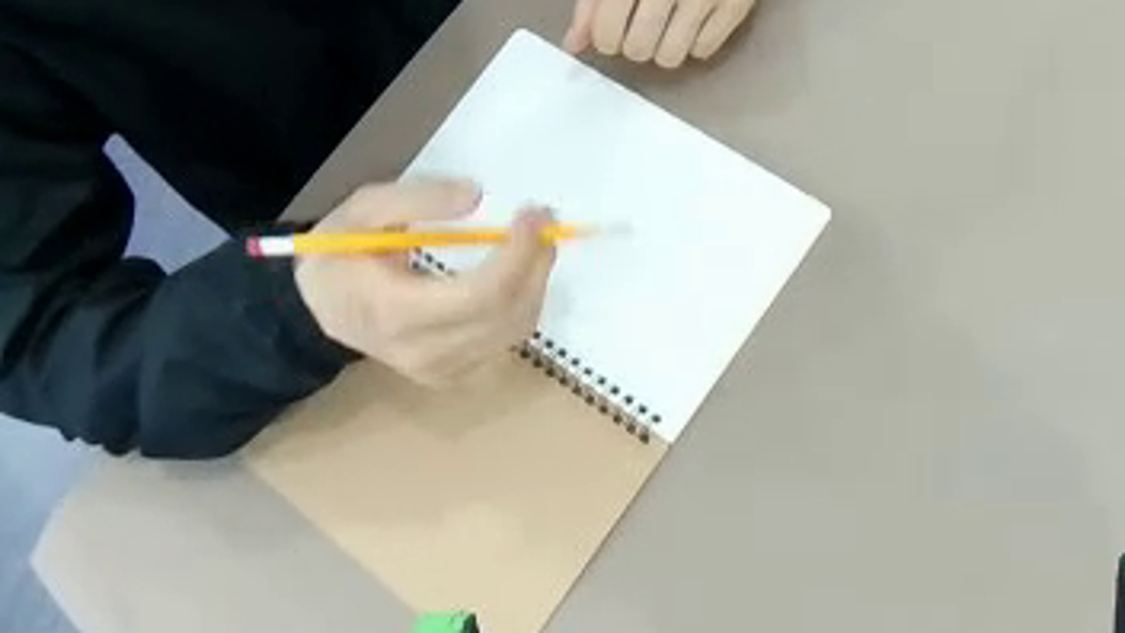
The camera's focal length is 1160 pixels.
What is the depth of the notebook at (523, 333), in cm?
59.8
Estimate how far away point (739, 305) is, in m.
0.564
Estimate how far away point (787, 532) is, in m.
0.528
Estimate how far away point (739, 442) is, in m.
0.545
